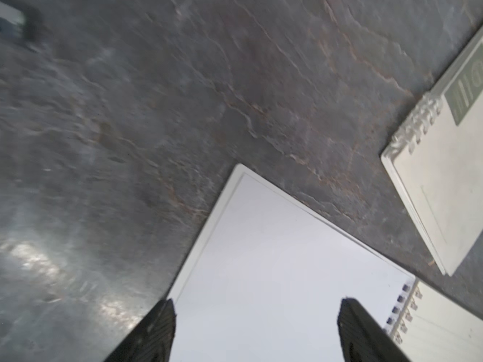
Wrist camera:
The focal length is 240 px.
Is the labelled notebook @ (455, 154) most distant from the right or left edge of the photo? -> Left.
Could a small leftward step, from the camera's view, help line the gripper up with the labelled notebook @ (455, 154)? -> No.
